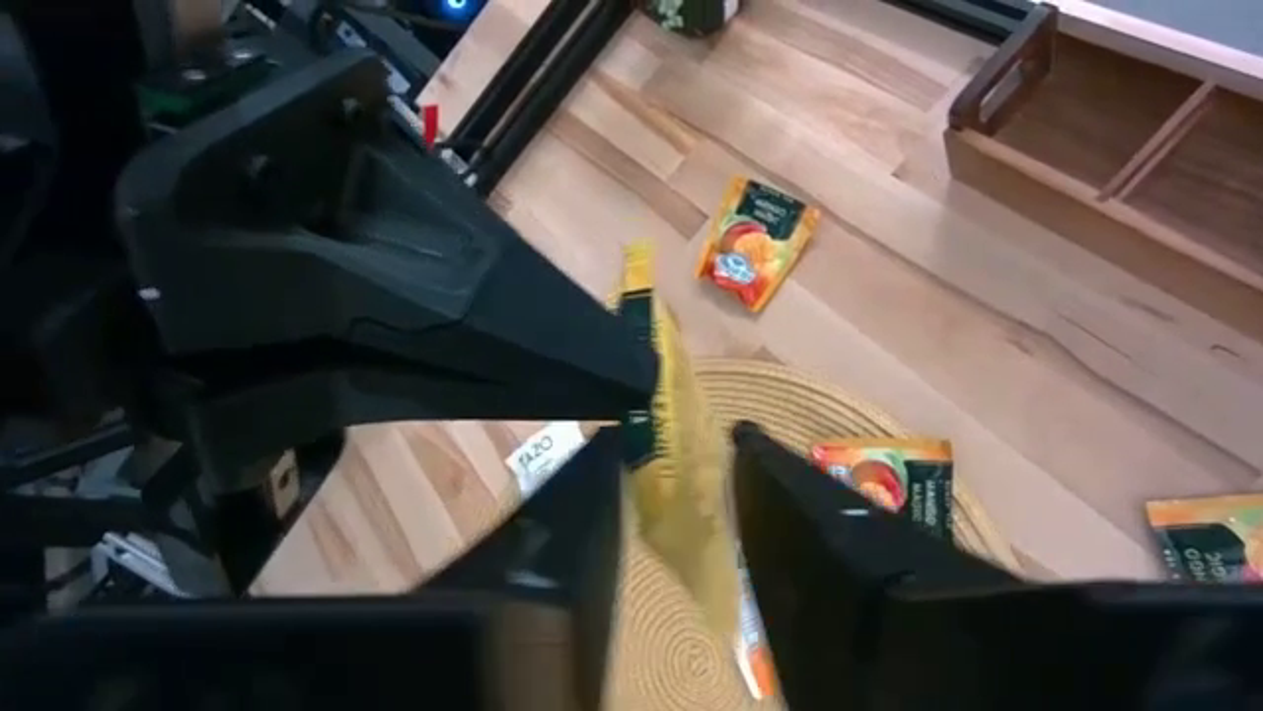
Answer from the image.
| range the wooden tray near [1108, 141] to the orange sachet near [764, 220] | 18.7 cm. |
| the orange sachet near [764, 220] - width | 6.3 cm. |
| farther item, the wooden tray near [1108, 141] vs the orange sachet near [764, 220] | The orange sachet. |
